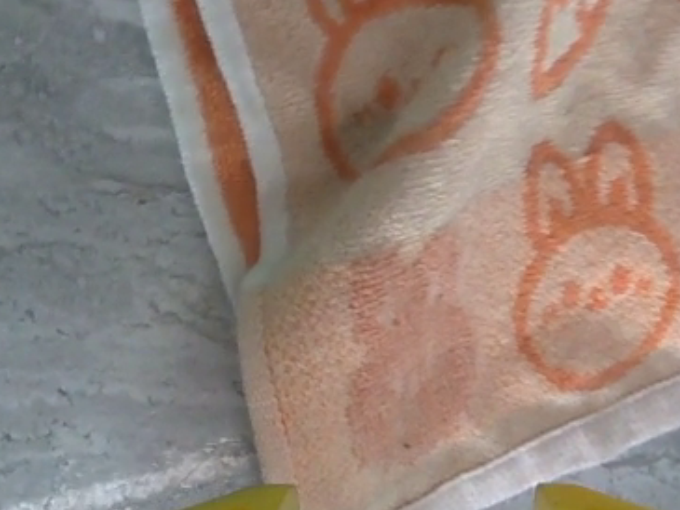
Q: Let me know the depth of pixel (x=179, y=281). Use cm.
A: 16.3 cm
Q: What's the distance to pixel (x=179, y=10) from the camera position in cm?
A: 15.5 cm
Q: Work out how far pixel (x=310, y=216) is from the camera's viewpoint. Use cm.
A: 16.4 cm
